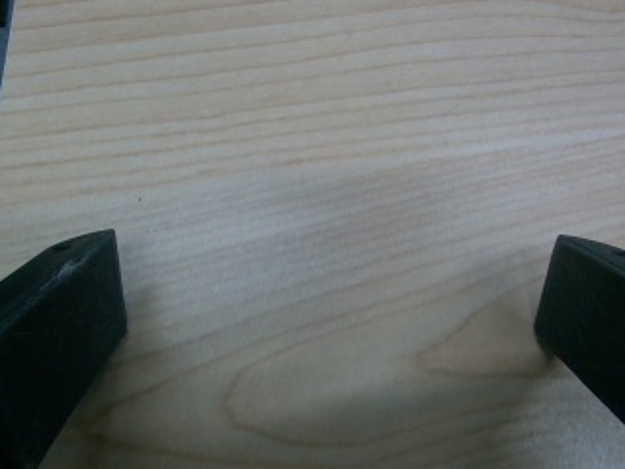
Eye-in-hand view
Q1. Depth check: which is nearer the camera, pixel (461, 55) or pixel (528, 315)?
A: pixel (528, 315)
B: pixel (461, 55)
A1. A

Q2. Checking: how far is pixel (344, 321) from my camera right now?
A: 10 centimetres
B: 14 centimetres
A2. A

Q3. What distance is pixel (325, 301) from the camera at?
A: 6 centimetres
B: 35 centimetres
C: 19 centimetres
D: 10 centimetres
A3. D

